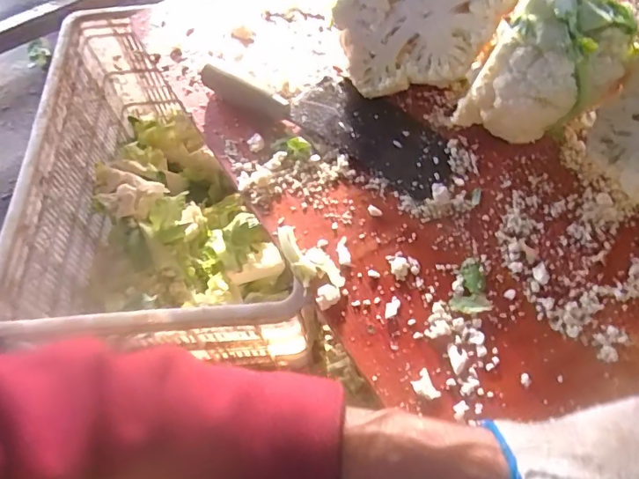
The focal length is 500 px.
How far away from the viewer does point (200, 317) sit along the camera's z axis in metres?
0.512

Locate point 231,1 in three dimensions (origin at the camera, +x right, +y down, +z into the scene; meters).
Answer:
(-0.102, -0.276, 0.581)

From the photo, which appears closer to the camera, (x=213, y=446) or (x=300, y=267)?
(x=213, y=446)

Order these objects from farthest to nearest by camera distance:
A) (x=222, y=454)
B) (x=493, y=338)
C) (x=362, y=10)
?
(x=362, y=10)
(x=493, y=338)
(x=222, y=454)

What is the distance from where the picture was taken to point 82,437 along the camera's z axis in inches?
9.57

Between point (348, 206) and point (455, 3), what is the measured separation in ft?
0.677

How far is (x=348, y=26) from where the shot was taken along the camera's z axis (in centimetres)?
47.5

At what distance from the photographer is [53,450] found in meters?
0.231

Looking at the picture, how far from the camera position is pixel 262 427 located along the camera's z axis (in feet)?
0.877

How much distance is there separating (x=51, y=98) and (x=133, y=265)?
0.252m

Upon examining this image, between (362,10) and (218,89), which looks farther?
(218,89)

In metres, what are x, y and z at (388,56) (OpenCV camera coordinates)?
(0.066, -0.174, 0.477)

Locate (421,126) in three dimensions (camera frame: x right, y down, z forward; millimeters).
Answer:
(97, -108, 480)

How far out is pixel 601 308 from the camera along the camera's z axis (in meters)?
0.383

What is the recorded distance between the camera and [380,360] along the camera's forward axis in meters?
0.374

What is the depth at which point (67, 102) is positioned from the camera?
2.351ft

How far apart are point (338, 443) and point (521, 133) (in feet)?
0.956

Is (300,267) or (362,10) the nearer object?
(300,267)

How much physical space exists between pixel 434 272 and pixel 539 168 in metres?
0.145

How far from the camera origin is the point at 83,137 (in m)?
0.752

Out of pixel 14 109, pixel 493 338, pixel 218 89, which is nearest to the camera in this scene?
pixel 493 338

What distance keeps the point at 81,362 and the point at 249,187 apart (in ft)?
0.740

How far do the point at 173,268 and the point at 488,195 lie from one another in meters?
0.460
